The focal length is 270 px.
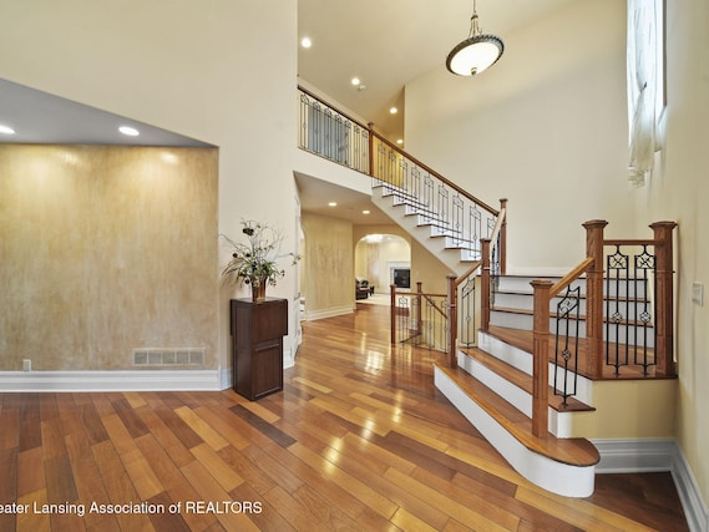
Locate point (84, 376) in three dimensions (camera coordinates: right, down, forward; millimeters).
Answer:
(-3028, 1235, 2865)

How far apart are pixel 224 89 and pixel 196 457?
144 inches

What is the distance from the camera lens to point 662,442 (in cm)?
208

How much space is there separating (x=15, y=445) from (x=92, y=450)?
25.2 inches

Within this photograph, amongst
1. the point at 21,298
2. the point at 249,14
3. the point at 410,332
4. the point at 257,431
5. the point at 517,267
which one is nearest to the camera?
the point at 257,431

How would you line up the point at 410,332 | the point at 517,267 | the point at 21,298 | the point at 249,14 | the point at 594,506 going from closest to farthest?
the point at 594,506 < the point at 21,298 < the point at 249,14 < the point at 517,267 < the point at 410,332

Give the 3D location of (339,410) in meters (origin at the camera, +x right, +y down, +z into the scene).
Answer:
(-0.16, 1.42, 2.68)

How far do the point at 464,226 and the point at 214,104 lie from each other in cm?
490

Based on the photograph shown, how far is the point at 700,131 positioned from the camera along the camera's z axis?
5.72 ft

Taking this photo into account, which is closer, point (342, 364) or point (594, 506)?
point (594, 506)

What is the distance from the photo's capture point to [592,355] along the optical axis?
2070mm

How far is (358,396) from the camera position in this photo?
297 centimetres

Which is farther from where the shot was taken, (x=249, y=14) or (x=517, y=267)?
(x=517, y=267)

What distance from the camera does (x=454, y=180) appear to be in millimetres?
6040

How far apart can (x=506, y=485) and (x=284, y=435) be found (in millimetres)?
1621

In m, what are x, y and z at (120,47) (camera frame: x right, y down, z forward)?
(-2.14, -1.99, 2.36)

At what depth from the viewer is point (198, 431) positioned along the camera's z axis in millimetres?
2253

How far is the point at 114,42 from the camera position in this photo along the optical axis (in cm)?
233

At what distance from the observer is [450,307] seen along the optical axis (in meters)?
3.38

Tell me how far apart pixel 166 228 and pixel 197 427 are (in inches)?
84.0

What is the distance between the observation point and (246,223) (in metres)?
3.31

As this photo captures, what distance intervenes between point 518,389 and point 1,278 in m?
5.31

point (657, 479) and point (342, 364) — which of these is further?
point (342, 364)
